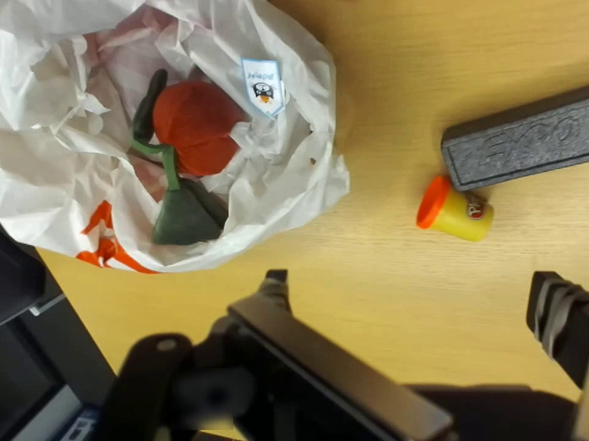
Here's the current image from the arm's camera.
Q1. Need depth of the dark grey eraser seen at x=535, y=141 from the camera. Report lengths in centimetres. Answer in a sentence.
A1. In camera coordinates, the dark grey eraser seen at x=535, y=141 has a depth of 33.7 centimetres.

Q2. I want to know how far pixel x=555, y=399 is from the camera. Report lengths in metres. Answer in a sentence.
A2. In this image, the depth of pixel x=555, y=399 is roughly 0.089 metres.

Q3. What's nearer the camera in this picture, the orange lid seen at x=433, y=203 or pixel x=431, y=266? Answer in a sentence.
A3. Looking at the orange lid seen at x=433, y=203 and pixel x=431, y=266, what sits nearer the lens is the orange lid seen at x=433, y=203.

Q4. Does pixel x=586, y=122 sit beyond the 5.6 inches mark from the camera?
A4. yes

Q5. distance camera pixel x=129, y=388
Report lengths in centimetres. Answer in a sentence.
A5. From the lens, pixel x=129, y=388 is about 9.2 centimetres away.

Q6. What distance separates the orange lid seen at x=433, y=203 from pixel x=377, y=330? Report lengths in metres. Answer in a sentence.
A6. The orange lid seen at x=433, y=203 and pixel x=377, y=330 sit about 0.243 metres from each other.

